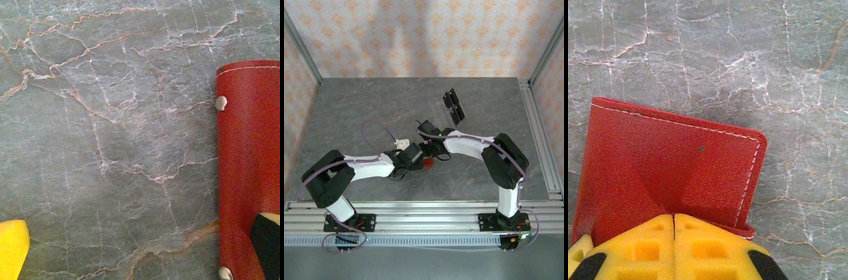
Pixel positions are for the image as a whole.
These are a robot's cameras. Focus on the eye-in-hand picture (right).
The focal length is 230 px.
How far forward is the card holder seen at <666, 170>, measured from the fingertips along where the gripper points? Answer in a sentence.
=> The fingertips would come level with the card holder seen at <666, 170> after a forward move of 1.2 cm.
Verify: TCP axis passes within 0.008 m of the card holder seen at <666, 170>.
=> No.
